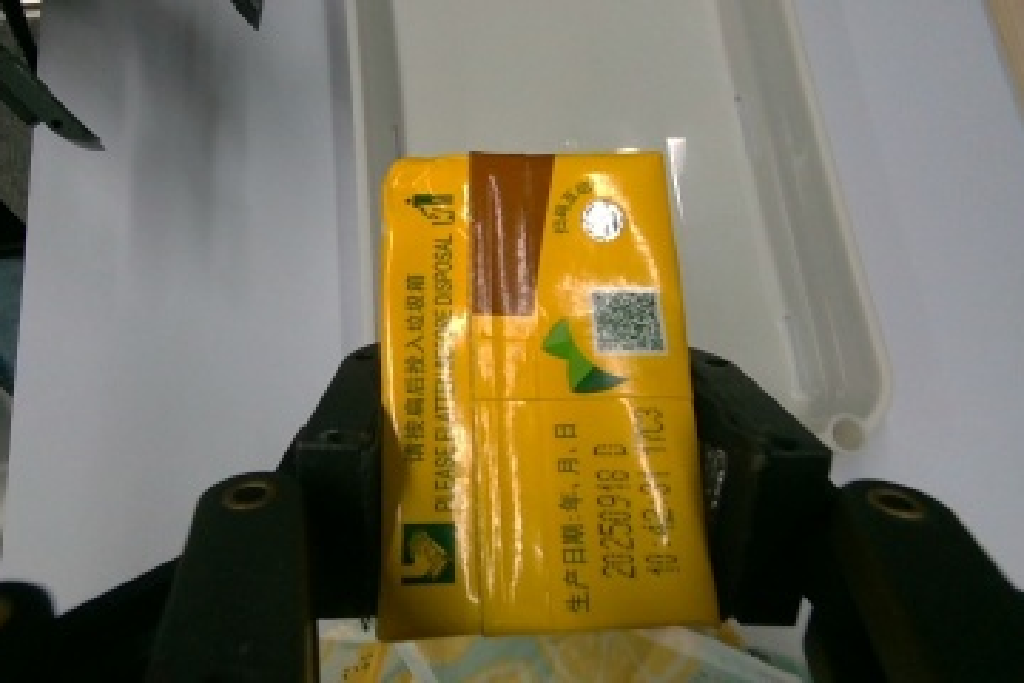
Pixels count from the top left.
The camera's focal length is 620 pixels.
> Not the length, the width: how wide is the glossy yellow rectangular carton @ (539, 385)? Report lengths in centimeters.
3.9 cm
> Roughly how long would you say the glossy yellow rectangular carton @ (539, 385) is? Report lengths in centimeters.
6.1 cm
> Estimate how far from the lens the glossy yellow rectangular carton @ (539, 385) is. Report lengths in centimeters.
7.9 cm
